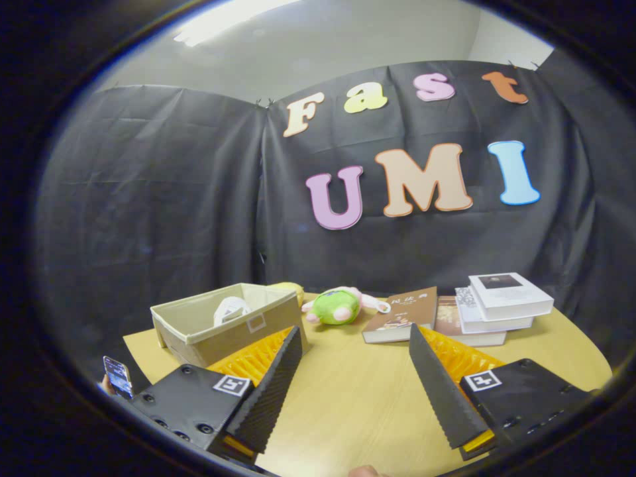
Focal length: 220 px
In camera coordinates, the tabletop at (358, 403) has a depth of 242mm.
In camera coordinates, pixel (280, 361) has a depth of 96mm.
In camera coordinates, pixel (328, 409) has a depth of 239mm.
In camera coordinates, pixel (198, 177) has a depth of 952mm.
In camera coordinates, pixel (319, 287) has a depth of 1075mm.
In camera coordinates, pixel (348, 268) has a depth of 1003mm.
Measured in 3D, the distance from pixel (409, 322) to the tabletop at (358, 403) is 236mm.
